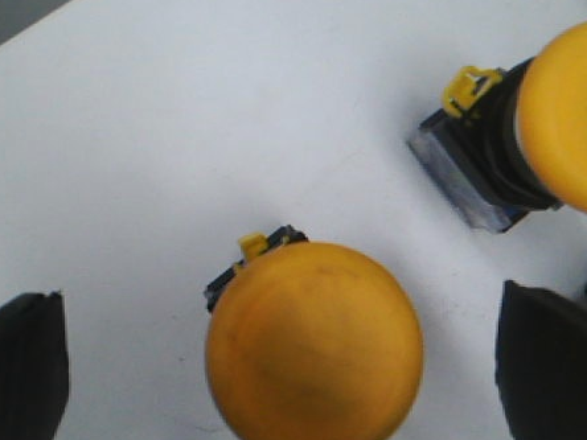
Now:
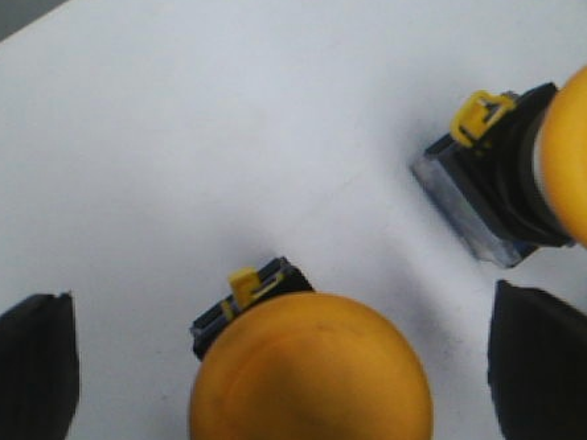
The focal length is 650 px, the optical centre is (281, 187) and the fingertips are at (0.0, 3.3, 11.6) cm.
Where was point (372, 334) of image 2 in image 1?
[367, 277]
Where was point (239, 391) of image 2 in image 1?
[250, 328]
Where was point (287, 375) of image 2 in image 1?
[292, 312]
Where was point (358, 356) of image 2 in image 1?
[356, 295]
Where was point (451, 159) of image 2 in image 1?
[444, 131]
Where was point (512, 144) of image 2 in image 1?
[497, 112]
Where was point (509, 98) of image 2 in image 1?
[497, 73]
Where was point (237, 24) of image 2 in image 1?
[239, 13]
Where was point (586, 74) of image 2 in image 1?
[559, 41]
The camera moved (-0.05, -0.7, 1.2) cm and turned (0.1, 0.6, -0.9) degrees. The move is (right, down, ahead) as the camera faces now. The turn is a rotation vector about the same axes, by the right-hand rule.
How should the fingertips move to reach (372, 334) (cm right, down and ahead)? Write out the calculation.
Same point in image 1: (367, 277)
Lens distortion: small
Without the rotation = (367, 277) rotated by (-0.1, -0.6, 0.9) degrees = (359, 279)
Parallax in y = 279 − 334 = -55 px
Pixels from centre = 279 − 187 = 92 px
Depth = (focal length × move down − pixels from centre × move ahead) / parallax = (650 × (-0.7) − 92 × 1.2) / (-55) = (-455 − 110.4) / (-55) = -565.4 / (-55) = 10.3 cm
Right of the camera = (x − centre x) × depth / focal length = (372 − 281) × 10.3 / 650 = 1.4 cm
Down from the camera = (y − centre y) × depth / focal length = (334 − 187) × 10.3 / 650 = 2.3 cm
From the fingertips = (right, down, depth) − fingertips = (1.4, 2.3, 10.3) − (0.0, 3.3, 11.6) = (1.4, -1.0, -1.3) cm
Is that point where the fingertips would close? maybe
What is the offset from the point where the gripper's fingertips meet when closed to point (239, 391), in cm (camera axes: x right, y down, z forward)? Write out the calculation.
Same point in image 1: (250, 328)
Lens distortion: small
Without the rotation = (250, 328) rotated by (-0.1, -0.6, 0.9) degrees = (241, 329)
Parallax in y = 329 − 391 = -62 px
Pixels from centre = 329 − 187 = 142 px
Depth = (focal length × move down − pixels from centre × move ahead) / parallax = (650 × (-0.7) − 142 × 1.2) / (-62) = (-455 − 170.4) / (-62) = -625.4 / (-62) = 10.1 cm
Right of the camera = (x − centre x) × depth / focal length = (239 − 281) × 10.1 / 650 = -0.7 cm
Down from the camera = (y − centre y) × depth / focal length = (391 − 187) × 10.1 / 650 = 3.2 cm
From the fingertips = (right, down, depth) − fingertips = (-0.7, 3.2, 10.1) − (0.0, 3.3, 11.6) = (-0.7, -0.1, -1.5) cm
Is that point where the fingertips would close? yes
